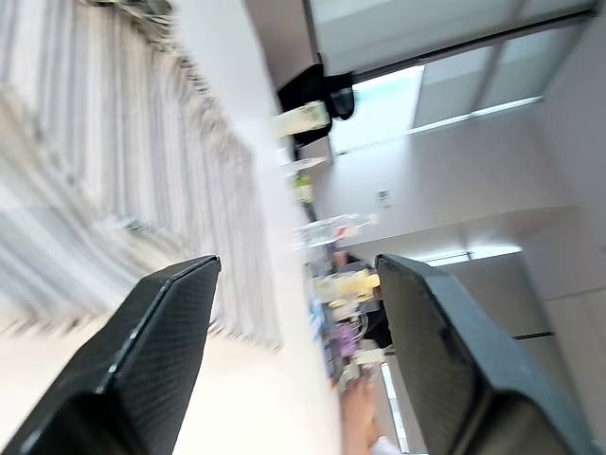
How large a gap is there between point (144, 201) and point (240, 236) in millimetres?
168

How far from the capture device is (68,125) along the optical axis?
16.4cm

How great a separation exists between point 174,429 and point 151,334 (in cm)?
2.9

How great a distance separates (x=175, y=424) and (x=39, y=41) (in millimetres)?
212

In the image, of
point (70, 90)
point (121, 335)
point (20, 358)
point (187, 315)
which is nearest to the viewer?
point (121, 335)

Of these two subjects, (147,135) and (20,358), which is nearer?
(20,358)

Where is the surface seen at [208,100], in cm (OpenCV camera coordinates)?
(-12.3, -19.1, 38.1)

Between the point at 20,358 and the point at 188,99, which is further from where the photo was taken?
the point at 188,99

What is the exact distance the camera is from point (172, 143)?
26.8 centimetres

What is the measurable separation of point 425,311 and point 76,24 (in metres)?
0.266

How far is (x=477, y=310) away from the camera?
61mm

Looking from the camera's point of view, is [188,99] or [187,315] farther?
[188,99]

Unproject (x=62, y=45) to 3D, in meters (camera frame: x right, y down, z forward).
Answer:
(-0.145, -0.120, 0.171)

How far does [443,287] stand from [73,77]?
0.232 metres

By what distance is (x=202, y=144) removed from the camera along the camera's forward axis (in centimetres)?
32.7

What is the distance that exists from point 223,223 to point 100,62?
6.94 inches

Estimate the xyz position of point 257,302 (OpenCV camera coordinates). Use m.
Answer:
(-0.057, 0.076, 0.372)

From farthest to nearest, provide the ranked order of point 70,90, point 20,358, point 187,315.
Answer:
1. point 70,90
2. point 20,358
3. point 187,315

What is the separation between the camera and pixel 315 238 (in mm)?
846

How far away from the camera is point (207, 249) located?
282mm

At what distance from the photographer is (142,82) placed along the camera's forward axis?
0.243 m

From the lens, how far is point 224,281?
0.988 ft

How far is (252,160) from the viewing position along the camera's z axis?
1.695ft
